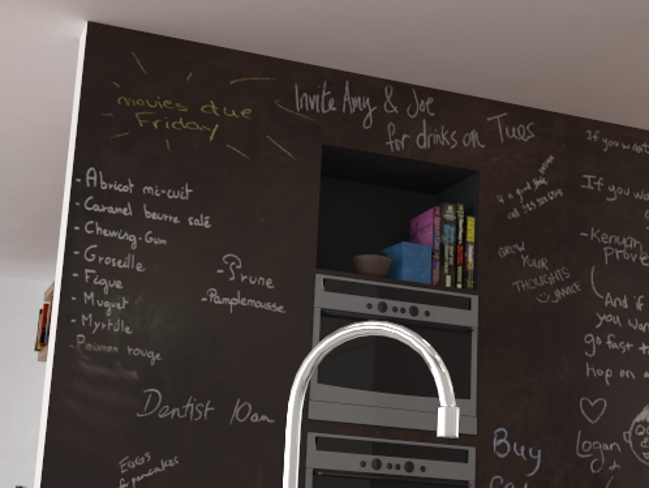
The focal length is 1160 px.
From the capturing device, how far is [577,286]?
13.3 feet

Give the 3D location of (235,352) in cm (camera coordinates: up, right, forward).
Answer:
(-33, -27, 354)

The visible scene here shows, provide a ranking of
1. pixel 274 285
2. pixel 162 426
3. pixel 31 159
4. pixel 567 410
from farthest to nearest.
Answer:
pixel 31 159
pixel 567 410
pixel 274 285
pixel 162 426

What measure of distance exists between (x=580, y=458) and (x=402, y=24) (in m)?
1.56

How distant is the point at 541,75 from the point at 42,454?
79.0 inches

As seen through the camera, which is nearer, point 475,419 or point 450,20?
point 450,20

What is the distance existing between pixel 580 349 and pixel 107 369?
1.64m

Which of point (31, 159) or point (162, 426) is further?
point (31, 159)

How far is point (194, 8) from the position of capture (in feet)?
11.4

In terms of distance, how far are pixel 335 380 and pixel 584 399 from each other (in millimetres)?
913

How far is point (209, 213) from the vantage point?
3.61m

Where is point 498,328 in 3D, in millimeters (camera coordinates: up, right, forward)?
(-282, 582, 3898)

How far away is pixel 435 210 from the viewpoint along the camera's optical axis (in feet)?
12.9

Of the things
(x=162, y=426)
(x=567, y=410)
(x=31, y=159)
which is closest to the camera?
(x=162, y=426)

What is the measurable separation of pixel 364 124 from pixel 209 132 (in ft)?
1.78

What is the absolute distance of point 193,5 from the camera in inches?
137

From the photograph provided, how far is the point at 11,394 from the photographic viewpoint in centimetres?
713

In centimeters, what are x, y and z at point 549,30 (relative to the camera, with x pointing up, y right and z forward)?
(64, 68, 354)

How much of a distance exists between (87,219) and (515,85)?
4.98ft

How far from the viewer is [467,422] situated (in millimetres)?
3768

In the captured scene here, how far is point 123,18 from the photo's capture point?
3.58m

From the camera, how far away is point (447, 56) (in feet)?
12.3
